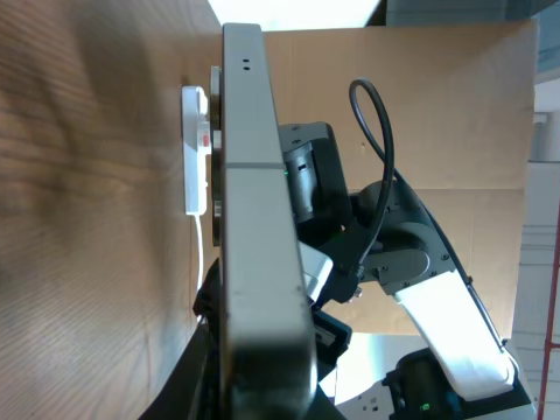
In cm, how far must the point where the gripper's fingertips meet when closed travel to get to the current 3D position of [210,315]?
18.0

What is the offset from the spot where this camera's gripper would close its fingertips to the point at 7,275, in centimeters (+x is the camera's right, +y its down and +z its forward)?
(-15.5, 0.6, 11.9)

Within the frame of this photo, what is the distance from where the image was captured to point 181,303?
0.592 meters

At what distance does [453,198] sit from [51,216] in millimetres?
963

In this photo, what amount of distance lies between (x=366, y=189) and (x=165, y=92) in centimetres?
32.7

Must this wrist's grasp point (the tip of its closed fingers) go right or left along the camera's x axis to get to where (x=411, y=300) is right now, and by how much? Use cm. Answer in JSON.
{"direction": "right", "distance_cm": 11.7}

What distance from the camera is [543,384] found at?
313.5 cm

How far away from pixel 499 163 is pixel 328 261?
96.8 centimetres

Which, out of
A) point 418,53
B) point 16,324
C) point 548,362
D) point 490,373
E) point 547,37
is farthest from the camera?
point 548,362

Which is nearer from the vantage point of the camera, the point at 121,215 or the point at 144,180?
the point at 121,215

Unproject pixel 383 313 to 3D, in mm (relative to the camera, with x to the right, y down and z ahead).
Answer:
(281, 283, 1061)

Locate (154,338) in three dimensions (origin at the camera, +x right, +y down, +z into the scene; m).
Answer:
(-0.159, 0.163, 0.469)

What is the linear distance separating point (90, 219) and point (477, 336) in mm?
357

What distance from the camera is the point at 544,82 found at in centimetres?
260.2

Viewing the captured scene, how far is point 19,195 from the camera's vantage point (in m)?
0.224

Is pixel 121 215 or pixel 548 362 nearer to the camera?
pixel 121 215

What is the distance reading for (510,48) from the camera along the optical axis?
954 millimetres

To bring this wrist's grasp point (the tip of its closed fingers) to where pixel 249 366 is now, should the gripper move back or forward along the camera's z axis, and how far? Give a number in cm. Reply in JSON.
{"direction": "back", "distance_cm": 4.1}

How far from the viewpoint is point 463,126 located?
3.217 ft

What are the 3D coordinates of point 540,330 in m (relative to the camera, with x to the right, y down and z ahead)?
(2.030, 0.944, 3.083)

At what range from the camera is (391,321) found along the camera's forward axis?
1064 mm

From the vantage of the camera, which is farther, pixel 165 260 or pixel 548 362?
pixel 548 362

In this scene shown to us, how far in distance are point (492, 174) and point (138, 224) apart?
912mm

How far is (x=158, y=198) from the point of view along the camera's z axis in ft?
1.581

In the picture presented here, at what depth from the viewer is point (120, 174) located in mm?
370

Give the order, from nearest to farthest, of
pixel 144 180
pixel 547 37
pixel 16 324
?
pixel 16 324 → pixel 144 180 → pixel 547 37

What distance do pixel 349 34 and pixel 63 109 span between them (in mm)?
857
